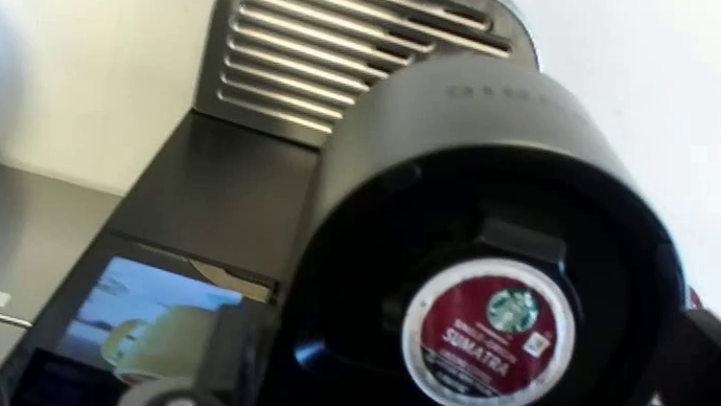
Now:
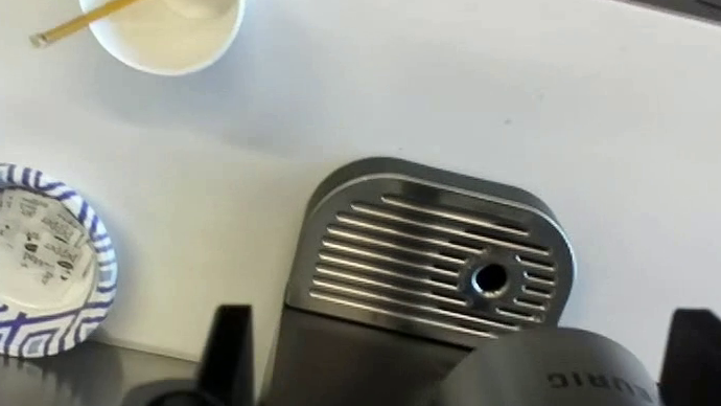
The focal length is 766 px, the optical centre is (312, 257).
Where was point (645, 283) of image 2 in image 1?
[627, 110]
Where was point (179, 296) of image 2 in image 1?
[71, 104]
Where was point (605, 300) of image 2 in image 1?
hidden
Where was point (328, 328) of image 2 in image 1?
[240, 136]
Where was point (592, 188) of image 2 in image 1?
out of view
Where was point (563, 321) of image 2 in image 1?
hidden
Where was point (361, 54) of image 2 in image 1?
out of view
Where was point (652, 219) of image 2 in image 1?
[640, 25]
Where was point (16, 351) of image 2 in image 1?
out of view
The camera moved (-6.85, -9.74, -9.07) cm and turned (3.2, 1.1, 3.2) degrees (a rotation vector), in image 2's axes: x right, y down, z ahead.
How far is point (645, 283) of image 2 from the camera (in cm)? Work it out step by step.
In image 1: (627, 110)
Lens distortion: small
Without the rotation = (627, 110) rotated by (-3.2, -1.1, -3.2) degrees = (600, 138)
Disparity in y = 138 - 283 = -145 px
Pixels from centre = 138 - 257 = -119 px
Depth = (focal length * move down - pixels from centre * move ahead) / disparity = (766 * (-9.74) - (-119) * (-9.07)) / (-145) = (-7460.84 - 1079.33) / (-145) = -8540.17 / (-145) = 58.9 cm
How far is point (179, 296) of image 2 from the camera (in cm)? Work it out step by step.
In image 1: (71, 104)
Lens distortion: small
Without the rotation = (71, 104) rotated by (-3.2, -1.1, -3.2) degrees = (50, 161)
Disparity in y = 161 - 296 = -135 px
Pixels from centre = 161 - 257 = -96 px
Depth = (focal length * move down - pixels from centre * move ahead) / disparity = (766 * (-9.74) - (-96) * (-9.07)) / (-135) = (-7460.84 - 870.72) / (-135) = -8331.56 / (-135) = 61.7 cm
